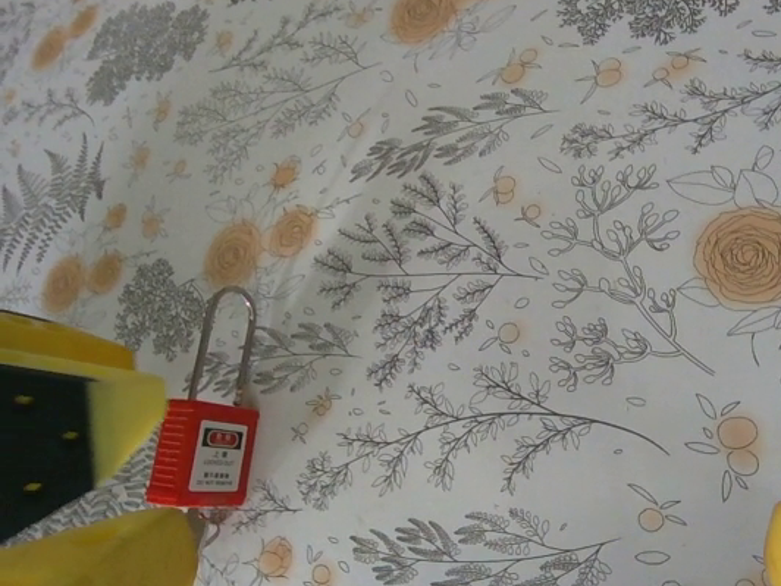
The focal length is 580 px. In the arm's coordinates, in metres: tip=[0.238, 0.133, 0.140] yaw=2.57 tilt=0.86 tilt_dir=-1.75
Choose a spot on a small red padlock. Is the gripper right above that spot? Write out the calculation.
Small red padlock: pixel (207, 439)
Where the gripper would land: (624, 523)
Error right in the picture ≈ -0.172 m
Error up in the picture ≈ 0.036 m
Picture right, in the arm's axes = (cos(yaw), sin(yaw)) = (cos(2.57), sin(2.57)) = (-0.841, 0.541)
Picture up, in the arm's axes = (-sin(yaw), cos(yaw)) = (-0.541, -0.841)
Move = error right × picture right + error up × picture up = -0.172 × (-0.841, 0.541) + 0.036 × (-0.541, -0.841) = (0.125, -0.123) m
Goal = tip + move = (0.238, 0.133) + (0.125, -0.123) = (0.363, 0.010) m
Length of the move = √(0.125² + (-0.123)²) = 0.175 m
Lined up (within 0.02 m)? 0.175 ≥ 0.02, so no
